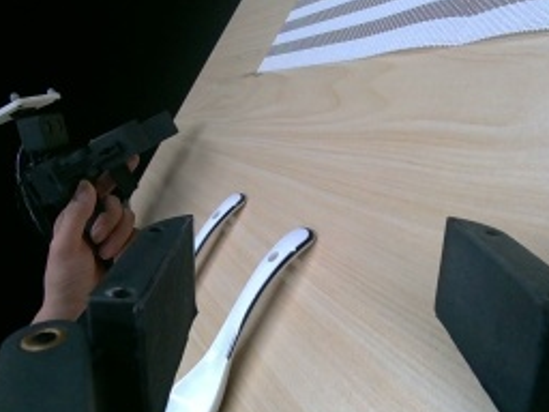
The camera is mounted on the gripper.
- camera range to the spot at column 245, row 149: 335 mm.
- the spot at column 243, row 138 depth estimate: 350 mm.
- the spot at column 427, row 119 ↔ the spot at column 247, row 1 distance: 413 mm.
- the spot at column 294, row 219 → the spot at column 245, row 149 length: 112 mm.
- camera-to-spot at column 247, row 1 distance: 541 mm.
